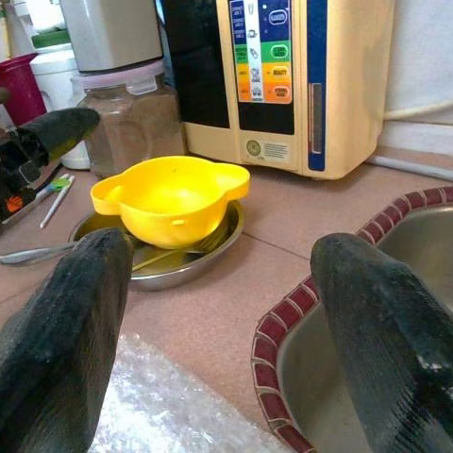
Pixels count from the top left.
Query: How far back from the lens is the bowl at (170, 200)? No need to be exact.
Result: 39 centimeters.
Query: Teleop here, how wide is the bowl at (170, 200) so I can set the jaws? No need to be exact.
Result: 12 centimeters.
